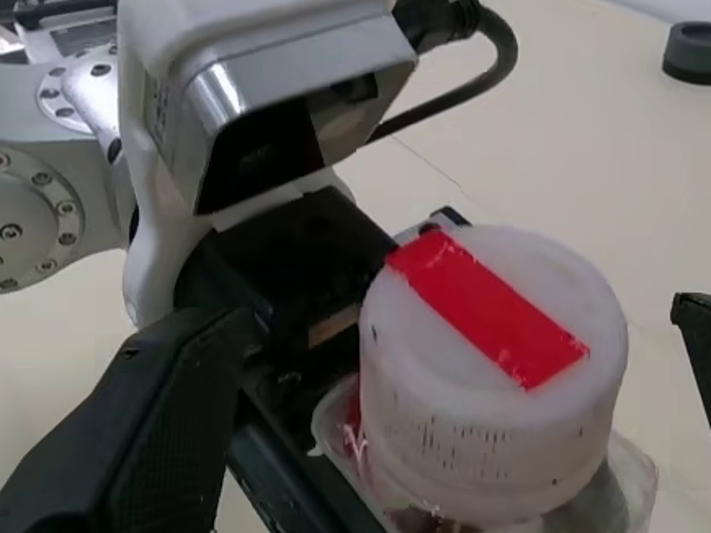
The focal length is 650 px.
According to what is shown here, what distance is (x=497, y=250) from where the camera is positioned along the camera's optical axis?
107mm

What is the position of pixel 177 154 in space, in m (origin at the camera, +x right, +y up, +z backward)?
(-0.031, 0.020, -0.116)

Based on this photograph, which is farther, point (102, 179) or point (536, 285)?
point (102, 179)

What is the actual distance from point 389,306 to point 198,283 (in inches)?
2.42

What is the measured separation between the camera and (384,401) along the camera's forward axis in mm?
97

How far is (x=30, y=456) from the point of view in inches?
2.52

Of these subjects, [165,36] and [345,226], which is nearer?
[165,36]

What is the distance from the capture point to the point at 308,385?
0.137 metres

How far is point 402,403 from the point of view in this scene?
9.4cm

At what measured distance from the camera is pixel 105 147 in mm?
186

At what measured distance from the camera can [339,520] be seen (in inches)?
4.33

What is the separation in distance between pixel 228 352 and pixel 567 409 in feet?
0.157

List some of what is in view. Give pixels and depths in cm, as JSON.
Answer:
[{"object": "cap", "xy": [481, 337], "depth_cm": 9.5}]

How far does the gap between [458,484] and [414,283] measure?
31mm

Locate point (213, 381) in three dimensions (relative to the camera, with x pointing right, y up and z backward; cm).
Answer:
(-1.8, -1.5, -8.5)

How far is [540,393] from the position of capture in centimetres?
8.9

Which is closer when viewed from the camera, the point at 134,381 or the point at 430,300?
the point at 134,381
